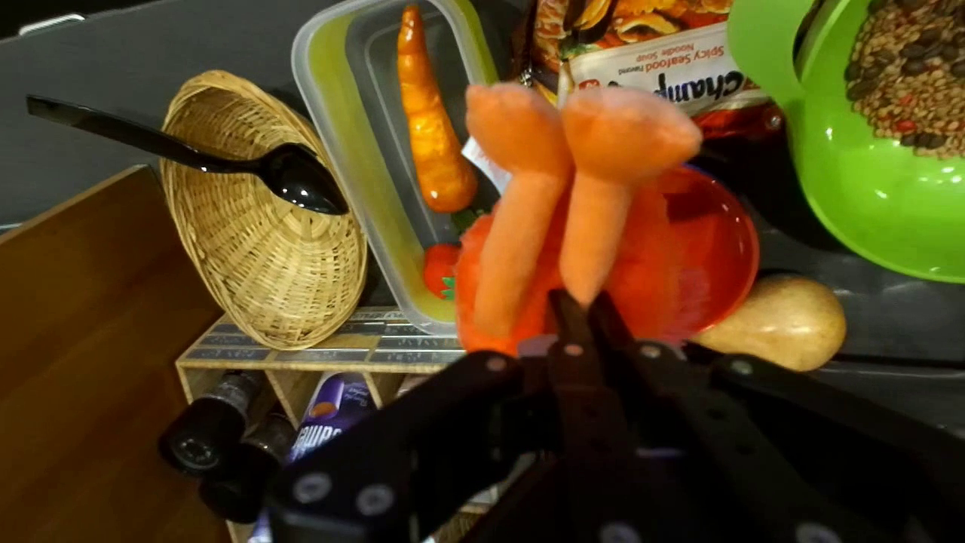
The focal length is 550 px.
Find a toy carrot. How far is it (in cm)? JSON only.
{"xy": [443, 170], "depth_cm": 37.6}
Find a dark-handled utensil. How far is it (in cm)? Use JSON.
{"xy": [299, 179], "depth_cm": 43.8}
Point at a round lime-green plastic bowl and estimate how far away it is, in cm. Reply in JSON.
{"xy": [883, 193], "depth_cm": 32.7}
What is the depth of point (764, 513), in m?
0.073
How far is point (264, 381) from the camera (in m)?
0.522
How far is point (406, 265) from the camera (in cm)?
42.4
